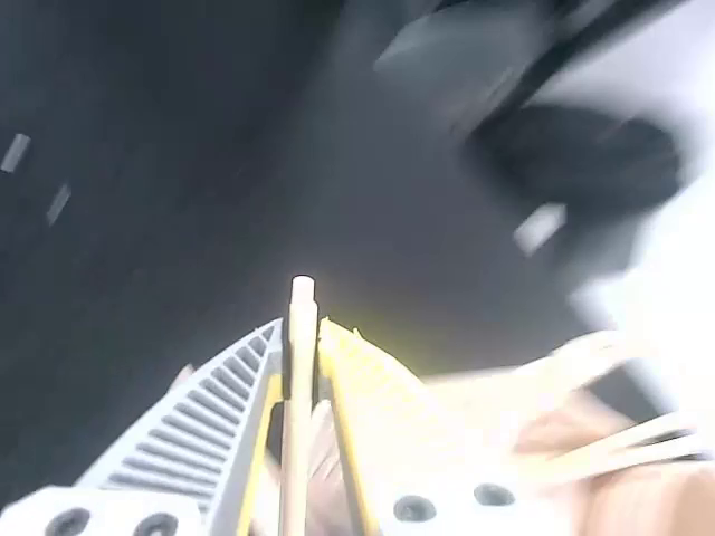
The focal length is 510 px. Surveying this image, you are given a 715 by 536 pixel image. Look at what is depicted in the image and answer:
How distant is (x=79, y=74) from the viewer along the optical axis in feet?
1.00

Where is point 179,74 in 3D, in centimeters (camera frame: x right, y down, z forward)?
(-11.0, -12.4, 34.0)

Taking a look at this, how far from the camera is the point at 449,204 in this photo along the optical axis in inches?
17.22

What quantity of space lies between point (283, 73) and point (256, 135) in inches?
2.39

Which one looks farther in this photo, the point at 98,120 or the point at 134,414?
the point at 98,120

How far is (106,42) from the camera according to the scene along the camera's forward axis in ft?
1.05

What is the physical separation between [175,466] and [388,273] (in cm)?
30.9

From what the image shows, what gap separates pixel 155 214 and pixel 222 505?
10.20 inches

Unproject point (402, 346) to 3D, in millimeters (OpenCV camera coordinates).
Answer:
(42, 62, 369)

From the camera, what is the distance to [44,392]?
246 millimetres

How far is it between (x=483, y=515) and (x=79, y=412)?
23.6 centimetres

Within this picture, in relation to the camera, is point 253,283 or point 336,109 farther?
point 336,109

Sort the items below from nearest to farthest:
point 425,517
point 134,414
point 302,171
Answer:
point 425,517, point 134,414, point 302,171

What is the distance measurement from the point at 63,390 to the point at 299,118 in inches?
9.40

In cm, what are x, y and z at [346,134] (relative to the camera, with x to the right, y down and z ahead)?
(0.2, -10.0, 40.1)

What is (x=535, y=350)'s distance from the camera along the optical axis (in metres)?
0.44

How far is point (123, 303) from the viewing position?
11.01 inches

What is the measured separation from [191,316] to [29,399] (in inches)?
3.46

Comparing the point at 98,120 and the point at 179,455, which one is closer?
the point at 179,455

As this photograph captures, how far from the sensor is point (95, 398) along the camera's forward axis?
25.6cm

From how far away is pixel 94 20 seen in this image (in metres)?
0.32

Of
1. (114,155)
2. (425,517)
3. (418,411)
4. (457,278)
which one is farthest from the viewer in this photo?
(457,278)

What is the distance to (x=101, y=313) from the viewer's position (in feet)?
0.89
